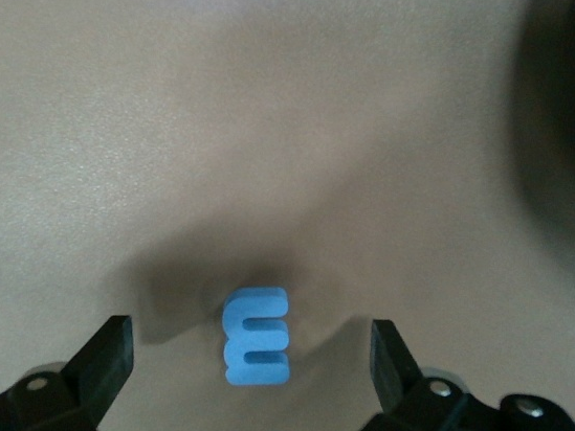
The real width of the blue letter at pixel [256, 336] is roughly 0.9in.
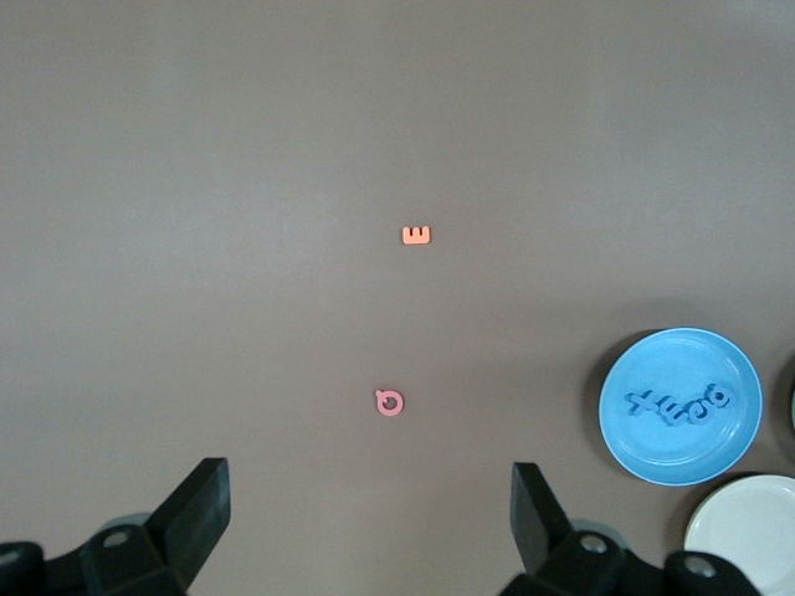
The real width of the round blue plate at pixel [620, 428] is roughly 7.8in.
